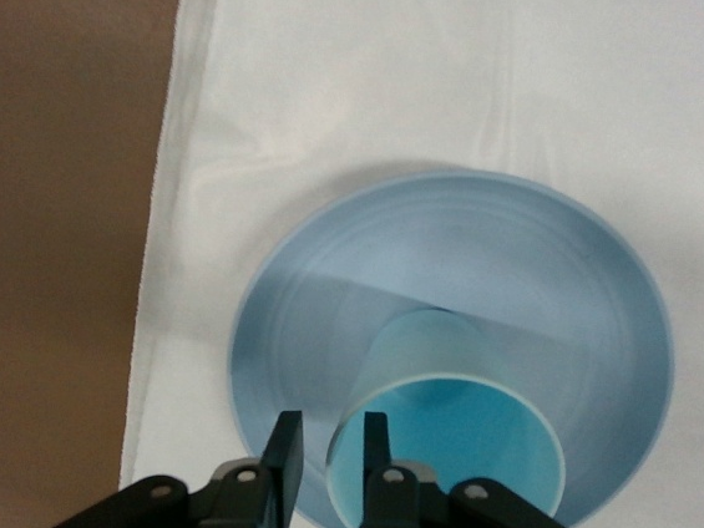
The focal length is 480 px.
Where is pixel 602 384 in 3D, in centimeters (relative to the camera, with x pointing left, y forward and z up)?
(-12.0, 22.5, -5.7)

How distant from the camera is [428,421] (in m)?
0.220

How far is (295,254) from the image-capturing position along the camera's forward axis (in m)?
0.221

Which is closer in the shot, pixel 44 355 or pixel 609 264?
pixel 609 264

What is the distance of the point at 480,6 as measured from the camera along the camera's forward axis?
0.193 meters

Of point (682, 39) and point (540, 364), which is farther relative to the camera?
point (540, 364)

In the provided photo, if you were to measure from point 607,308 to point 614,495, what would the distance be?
93mm

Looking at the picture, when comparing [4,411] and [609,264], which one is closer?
[609,264]

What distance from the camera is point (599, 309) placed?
0.218 metres

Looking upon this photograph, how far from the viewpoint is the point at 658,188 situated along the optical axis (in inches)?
8.15

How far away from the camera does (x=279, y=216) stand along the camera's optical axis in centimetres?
22.2

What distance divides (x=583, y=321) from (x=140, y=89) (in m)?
0.224

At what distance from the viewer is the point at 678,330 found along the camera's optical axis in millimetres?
224

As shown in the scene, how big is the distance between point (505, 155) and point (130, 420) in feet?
0.763

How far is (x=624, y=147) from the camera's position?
0.203 meters

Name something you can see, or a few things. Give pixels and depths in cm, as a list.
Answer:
- round matte blue plate (333, 309): 22.7 cm

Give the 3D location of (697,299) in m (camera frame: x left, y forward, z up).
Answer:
(-0.160, 0.219, -0.016)
